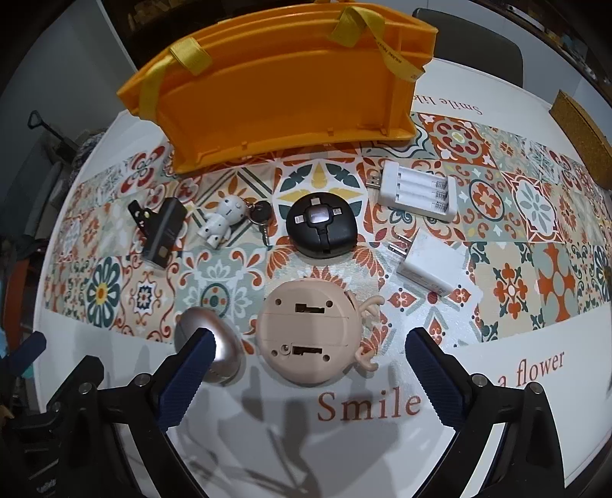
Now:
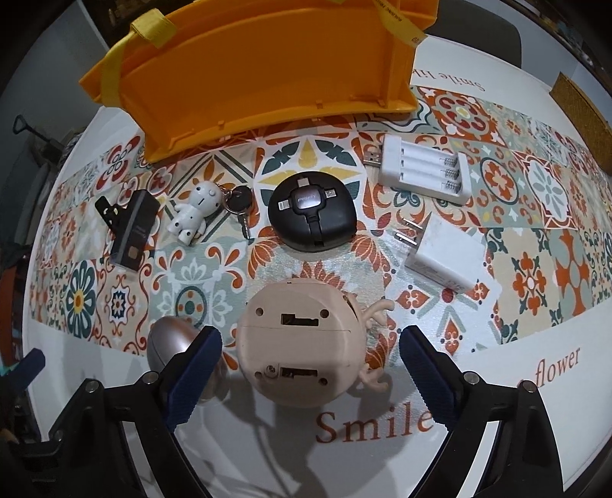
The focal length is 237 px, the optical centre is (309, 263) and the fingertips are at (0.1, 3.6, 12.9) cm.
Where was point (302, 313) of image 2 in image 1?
[312, 303]
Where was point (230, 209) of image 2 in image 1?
[253, 220]
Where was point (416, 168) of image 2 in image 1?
[410, 191]
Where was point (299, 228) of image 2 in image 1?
[311, 238]
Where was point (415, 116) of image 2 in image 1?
[414, 142]
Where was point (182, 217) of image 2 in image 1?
[211, 224]
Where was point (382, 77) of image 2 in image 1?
[385, 108]
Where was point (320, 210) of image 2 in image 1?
[328, 225]
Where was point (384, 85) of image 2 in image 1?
[386, 116]
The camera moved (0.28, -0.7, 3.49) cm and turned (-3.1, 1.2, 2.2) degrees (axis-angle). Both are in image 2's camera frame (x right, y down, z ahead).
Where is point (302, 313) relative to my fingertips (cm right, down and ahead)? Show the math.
Match in image 1: (312, 303)
Lens distortion: small
Without the rotation = (312, 303) rotated by (3.1, -1.2, -2.2) degrees = (308, 290)
Disparity in y = 290 - 313 = -23 px
Pixels from centre = 290 - 263 = 27 px
Depth = (focal length * move down - pixels from centre * move ahead) / disparity = (237 * (-0.7) - 27 * 3.49) / (-23) = (-165.9 - 94.23) / (-23) = -260.13 / (-23) = 11.3 cm
Right of the camera = (x - centre x) * depth / focal length = (302 - 309) * 11.3 / 237 = -0.3 cm
Down from the camera = (y - centre y) * depth / focal length = (313 - 263) * 11.3 / 237 = 2.4 cm
From the fingertips = (right, down, depth) - fingertips = (-0.3, 2.4, 11.3) - (0.1, 3.6, 12.9) = (-0.4, -1.2, -1.6) cm
Between the fingers? maybe
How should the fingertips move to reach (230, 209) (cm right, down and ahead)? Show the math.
Match in image 1: (253, 220)
Lens distortion: too large to triangulate
Depth ≈ 17.0 cm
Right of the camera ≈ -6.0 cm
Down from the camera ≈ -4.2 cm
From the fingertips = (right, down, depth) - fingertips = (-6.0, -4.2, 17.0) - (0.1, 3.6, 12.9) = (-6.1, -7.8, 4.1) cm
Between the fingers? no
